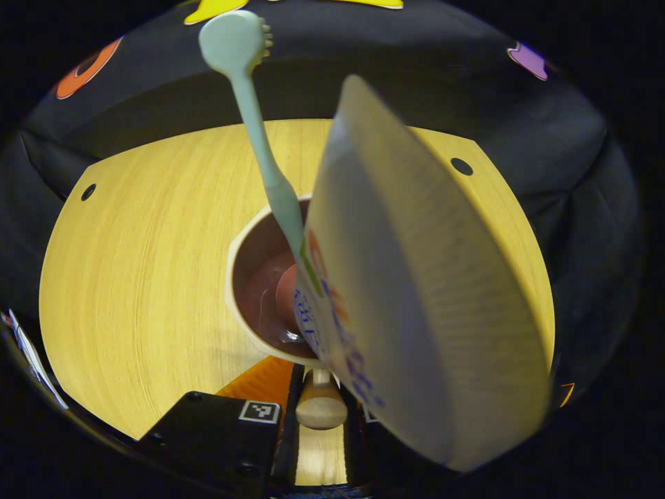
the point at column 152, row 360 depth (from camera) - 8.9 inches
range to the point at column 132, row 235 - 11.6 inches
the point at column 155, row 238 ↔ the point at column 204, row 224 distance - 4.3 inches
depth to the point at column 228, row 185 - 13.1 inches
